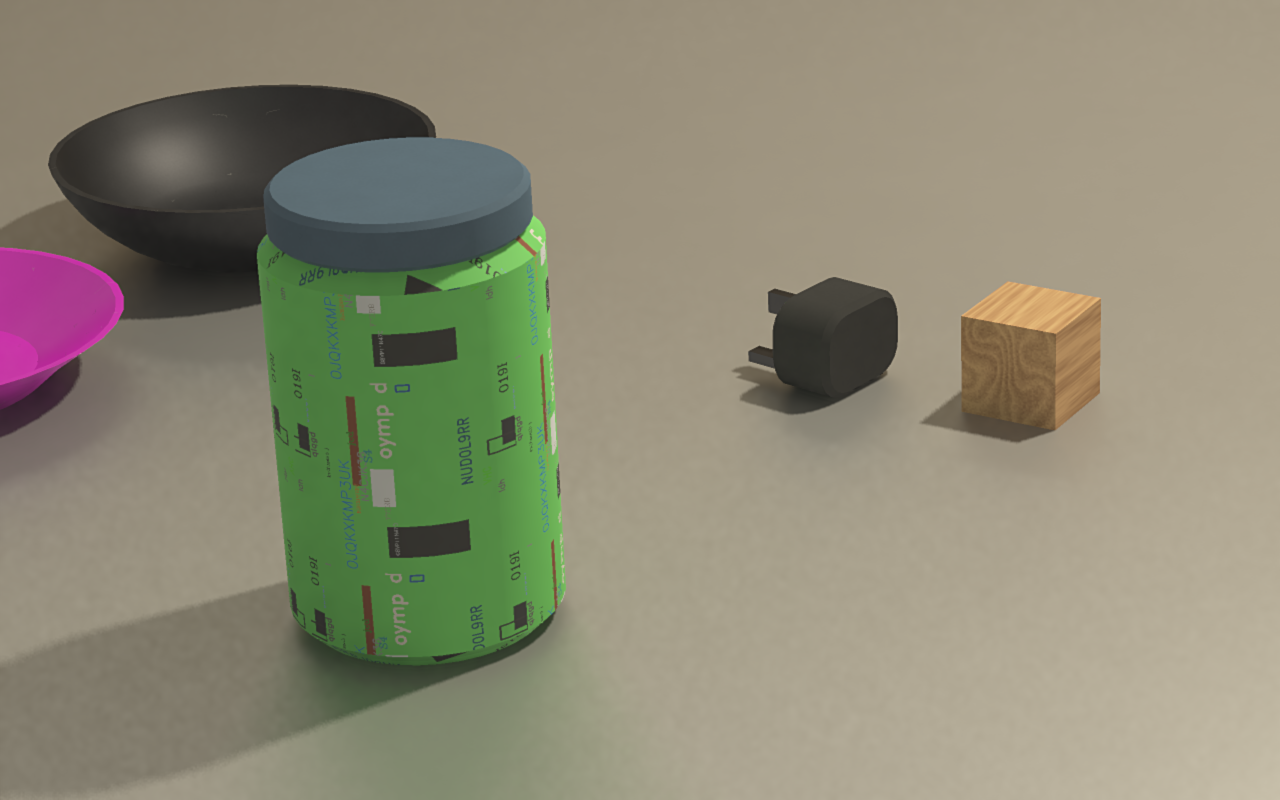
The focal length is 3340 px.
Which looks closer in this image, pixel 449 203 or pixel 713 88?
pixel 449 203

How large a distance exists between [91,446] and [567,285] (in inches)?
8.42

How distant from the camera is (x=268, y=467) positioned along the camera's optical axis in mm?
1152

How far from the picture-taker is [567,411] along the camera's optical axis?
1185mm

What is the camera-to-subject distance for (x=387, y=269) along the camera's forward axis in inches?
37.78

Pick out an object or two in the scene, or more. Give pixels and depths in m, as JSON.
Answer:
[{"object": "cube", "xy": [1030, 355], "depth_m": 1.146}, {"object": "charger", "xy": [830, 336], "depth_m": 1.169}]

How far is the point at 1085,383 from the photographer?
1.167m

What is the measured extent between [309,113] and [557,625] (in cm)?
43.3

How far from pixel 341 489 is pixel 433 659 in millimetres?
61

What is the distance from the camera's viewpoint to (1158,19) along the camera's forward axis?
62.17 inches

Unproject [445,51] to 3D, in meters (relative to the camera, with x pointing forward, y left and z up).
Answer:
(1.581, 0.092, 0.165)

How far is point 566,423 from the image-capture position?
3.856 ft

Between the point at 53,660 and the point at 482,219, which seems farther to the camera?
the point at 53,660

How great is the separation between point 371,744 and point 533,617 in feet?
0.246

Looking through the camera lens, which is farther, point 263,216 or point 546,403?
point 263,216

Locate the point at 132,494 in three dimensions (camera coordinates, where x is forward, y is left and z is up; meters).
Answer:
(1.136, 0.173, -0.032)

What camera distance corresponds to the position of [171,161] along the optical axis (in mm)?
1394

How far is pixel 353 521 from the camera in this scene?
0.991 meters
